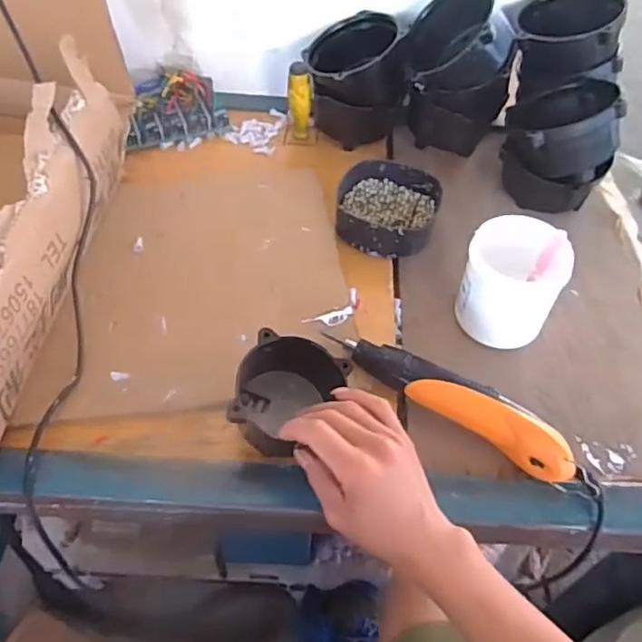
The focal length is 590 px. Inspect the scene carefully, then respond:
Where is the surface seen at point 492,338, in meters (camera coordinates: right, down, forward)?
(0.181, 0.019, 0.622)

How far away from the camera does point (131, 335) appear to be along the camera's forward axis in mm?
610

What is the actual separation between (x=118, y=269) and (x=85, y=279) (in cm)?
3.6

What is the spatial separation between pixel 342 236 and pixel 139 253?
0.772 ft

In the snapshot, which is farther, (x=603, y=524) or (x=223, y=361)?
(x=223, y=361)

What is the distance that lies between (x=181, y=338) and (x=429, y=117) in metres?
0.46

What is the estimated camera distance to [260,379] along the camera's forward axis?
56.0 cm

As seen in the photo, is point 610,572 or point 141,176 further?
point 141,176

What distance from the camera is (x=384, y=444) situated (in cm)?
43.6

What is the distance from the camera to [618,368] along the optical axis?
63.1 centimetres

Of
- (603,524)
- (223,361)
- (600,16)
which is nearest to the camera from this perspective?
(603,524)

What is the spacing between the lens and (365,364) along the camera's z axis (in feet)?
1.89

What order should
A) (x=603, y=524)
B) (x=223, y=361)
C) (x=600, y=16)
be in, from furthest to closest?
(x=600, y=16) > (x=223, y=361) > (x=603, y=524)

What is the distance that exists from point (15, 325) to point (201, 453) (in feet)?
0.64

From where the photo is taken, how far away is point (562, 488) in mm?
531

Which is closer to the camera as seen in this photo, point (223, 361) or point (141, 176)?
point (223, 361)

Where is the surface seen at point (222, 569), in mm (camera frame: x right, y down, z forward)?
(-173, 436, 1039)

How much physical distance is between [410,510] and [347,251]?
34.3 centimetres

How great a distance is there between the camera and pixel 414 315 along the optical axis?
2.166ft

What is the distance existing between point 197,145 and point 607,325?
1.905 ft

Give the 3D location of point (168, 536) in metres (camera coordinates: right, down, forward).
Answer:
(-0.250, 0.352, 0.966)

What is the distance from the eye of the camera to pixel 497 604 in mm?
420

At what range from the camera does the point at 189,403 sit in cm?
56.4
